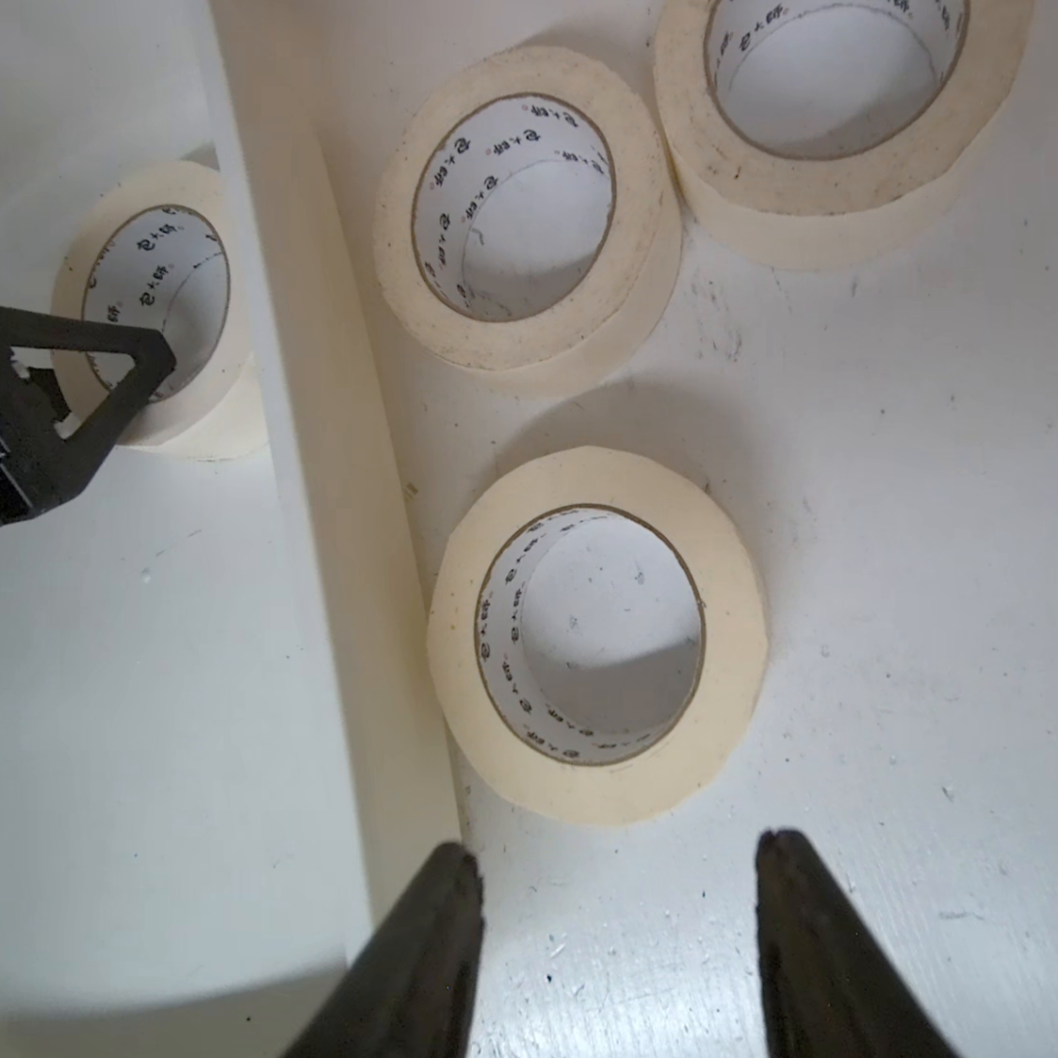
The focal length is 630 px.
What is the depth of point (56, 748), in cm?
30.7
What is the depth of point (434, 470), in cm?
26.9
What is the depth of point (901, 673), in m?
0.217
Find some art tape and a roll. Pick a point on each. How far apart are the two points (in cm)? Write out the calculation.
Art tape: at (589, 753), depth ≈ 21.8 cm
Roll: at (527, 222), depth ≈ 26.8 cm
Difference in the image plane ≈ 19.4 cm
Depth difference = 26.8 - 21.8 = 5.0 cm
Distance = √(difference in the image plane² + depth difference²) = √(19.4² + 5.0²) = 20.0 cm
